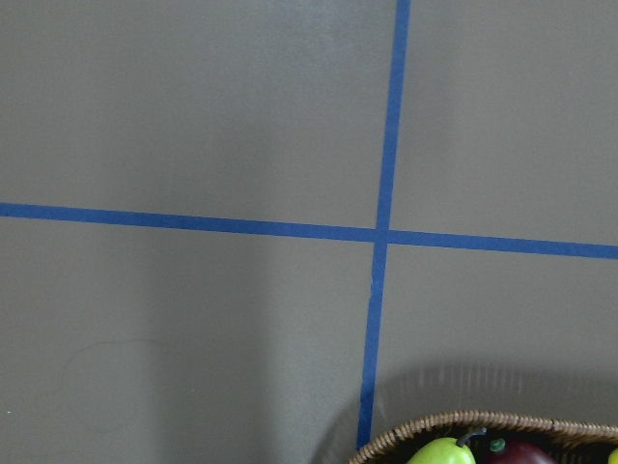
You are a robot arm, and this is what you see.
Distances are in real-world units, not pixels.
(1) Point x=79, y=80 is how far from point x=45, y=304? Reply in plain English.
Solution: The actual distance between point x=45, y=304 and point x=79, y=80 is close to 0.167 m.
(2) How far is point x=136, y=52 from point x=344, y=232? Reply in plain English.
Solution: Going straight from point x=136, y=52 to point x=344, y=232 covers 0.201 m.
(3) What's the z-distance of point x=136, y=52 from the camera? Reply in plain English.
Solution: The camera sees point x=136, y=52 at a depth of 0.325 m.
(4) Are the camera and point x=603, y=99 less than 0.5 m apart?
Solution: yep
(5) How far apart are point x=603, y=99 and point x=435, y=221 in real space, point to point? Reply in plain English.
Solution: The actual distance between point x=603, y=99 and point x=435, y=221 is close to 0.153 m.
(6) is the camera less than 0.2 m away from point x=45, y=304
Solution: nope
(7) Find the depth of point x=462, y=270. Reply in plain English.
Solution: The range from the camera to point x=462, y=270 is 0.332 m.
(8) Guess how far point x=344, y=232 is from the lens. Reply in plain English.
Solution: The z-distance from the camera to point x=344, y=232 is 0.331 m.
